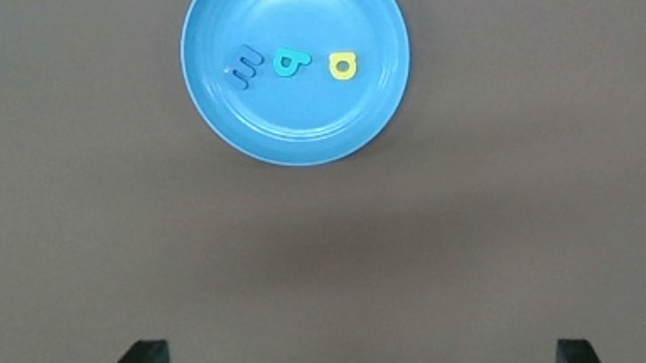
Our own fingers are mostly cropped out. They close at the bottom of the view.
> Given the gripper's current pointing direction, how far ahead of the fingertips is the blue plate seen at (294, 41) (m)? A rough figure will do. Format: JSON
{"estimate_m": 0.43}
> If I want the fingers aimed exactly at the blue plate seen at (294, 41), how do I shift them without going forward (m)? A rough figure will do. Format: JSON Positive means right and up.
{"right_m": -0.09, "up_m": 0.08}
